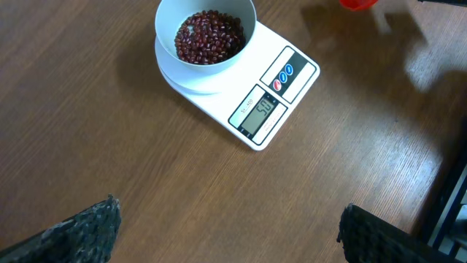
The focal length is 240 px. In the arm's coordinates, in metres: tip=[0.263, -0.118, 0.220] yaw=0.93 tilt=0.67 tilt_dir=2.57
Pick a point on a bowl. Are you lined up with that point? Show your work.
Bowl: pixel (176, 10)
Where the gripper would land, going straight down: (241, 193)
Error right in the picture ≈ -0.085 m
Error up in the picture ≈ 0.231 m
Picture right, in the arm's axes = (cos(yaw), sin(yaw)) = (cos(0.93), sin(0.93)) = (0.598, 0.802)
Picture up, in the arm's axes = (-sin(yaw), cos(yaw)) = (-0.802, 0.598)
Move = error right × picture right + error up × picture up = -0.085 × (0.598, 0.802) + 0.231 × (-0.802, 0.598) = (-0.236, 0.070) m
Goal = tip + move = (0.263, -0.118) + (-0.236, 0.070) = (0.027, -0.048) m
Length of the move = √((-0.236)² + 0.070²) = 0.246 m
Lined up (within 0.02 m)? 0.246 ≥ 0.02, so no
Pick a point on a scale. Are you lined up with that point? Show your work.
Scale: pixel (249, 96)
Where the gripper would land, going straight down: (241, 193)
Error right in the picture ≈ 0.010 m
Error up in the picture ≈ 0.131 m
Picture right, in the arm's axes = (cos(yaw), sin(yaw)) = (cos(0.93), sin(0.93)) = (0.598, 0.802)
Picture up, in the arm's axes = (-sin(yaw), cos(yaw)) = (-0.802, 0.598)
Move = error right × picture right + error up × picture up = 0.010 × (0.598, 0.802) + 0.131 × (-0.802, 0.598) = (-0.099, 0.086) m
Goal = tip + move = (0.263, -0.118) + (-0.099, 0.086) = (0.164, -0.032) m
Length of the move = √((-0.099)² + 0.086²) = 0.131 m
Lined up (within 0.02 m)? 0.131 ≥ 0.02, so no
